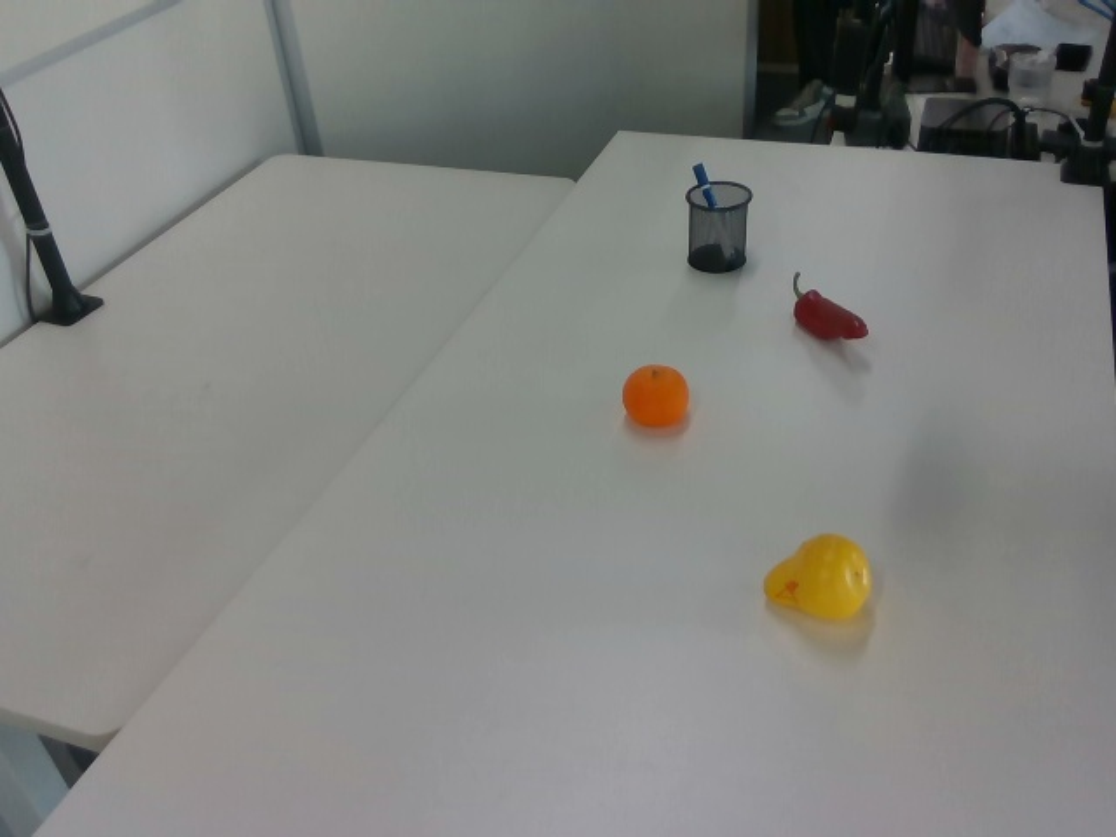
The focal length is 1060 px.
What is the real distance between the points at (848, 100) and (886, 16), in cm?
8.8
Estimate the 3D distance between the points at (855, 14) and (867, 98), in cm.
12.7
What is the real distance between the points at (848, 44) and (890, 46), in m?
0.100
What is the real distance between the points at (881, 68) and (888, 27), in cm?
8.3
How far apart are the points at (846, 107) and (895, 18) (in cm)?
9.5
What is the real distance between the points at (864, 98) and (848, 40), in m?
0.141
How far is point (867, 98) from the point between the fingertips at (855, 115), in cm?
4.4
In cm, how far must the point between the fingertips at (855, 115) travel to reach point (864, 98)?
4.4
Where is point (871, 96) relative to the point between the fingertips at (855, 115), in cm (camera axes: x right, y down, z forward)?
2.3, -2.7, 2.6
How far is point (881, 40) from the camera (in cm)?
95.8
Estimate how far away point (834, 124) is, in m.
0.987
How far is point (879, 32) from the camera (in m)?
0.959
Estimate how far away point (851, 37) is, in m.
0.927
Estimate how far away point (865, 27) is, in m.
0.921
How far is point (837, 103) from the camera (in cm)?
97.5
